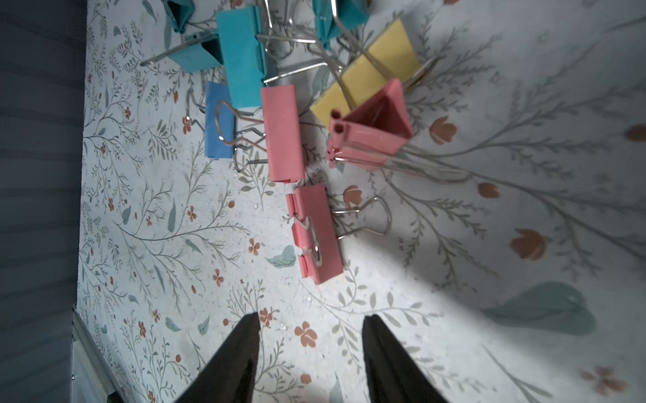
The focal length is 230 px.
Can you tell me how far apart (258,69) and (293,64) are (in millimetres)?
24

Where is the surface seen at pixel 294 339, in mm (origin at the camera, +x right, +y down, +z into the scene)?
(-13, 92, 158)

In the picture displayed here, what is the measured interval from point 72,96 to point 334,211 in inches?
19.32

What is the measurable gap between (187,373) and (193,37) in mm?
301

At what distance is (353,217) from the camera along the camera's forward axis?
131mm

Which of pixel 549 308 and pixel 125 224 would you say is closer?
pixel 549 308

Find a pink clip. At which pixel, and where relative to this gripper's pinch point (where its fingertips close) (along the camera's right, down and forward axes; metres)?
(314, 234), offset (0.000, -0.031, 0.031)

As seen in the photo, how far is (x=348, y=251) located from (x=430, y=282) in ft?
0.146

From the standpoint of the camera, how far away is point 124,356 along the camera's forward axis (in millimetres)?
320

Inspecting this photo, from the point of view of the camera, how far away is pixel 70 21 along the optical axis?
341 millimetres

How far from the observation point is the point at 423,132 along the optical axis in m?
0.110

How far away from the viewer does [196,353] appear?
0.734 ft

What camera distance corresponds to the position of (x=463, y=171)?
0.334ft

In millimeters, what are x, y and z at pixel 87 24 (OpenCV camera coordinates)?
(-332, -239, 333)

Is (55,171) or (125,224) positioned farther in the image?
(55,171)

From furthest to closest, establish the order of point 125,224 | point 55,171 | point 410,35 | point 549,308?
point 55,171, point 125,224, point 410,35, point 549,308

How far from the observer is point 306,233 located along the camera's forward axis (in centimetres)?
12.5

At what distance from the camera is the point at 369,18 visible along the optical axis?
0.120m
